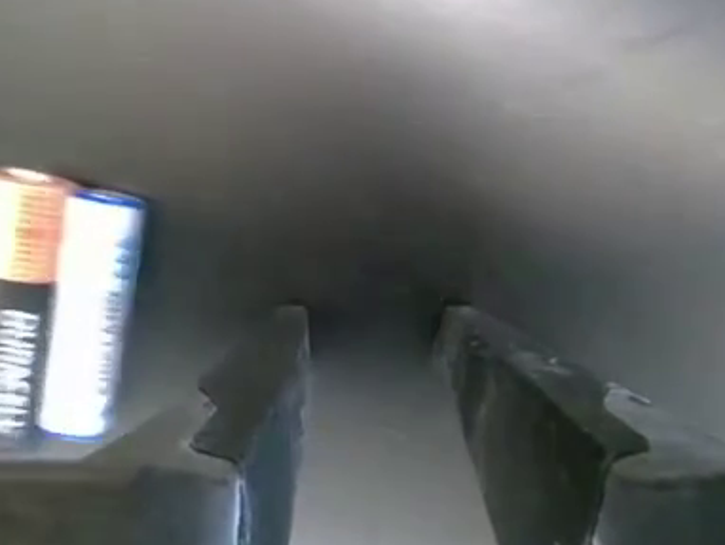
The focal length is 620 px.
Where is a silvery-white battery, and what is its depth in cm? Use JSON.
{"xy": [105, 215], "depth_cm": 8.4}
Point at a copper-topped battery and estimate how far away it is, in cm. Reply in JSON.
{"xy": [21, 196], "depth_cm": 8.7}
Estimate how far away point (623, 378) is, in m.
0.097
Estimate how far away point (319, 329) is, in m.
0.095
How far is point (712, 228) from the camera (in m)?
0.093
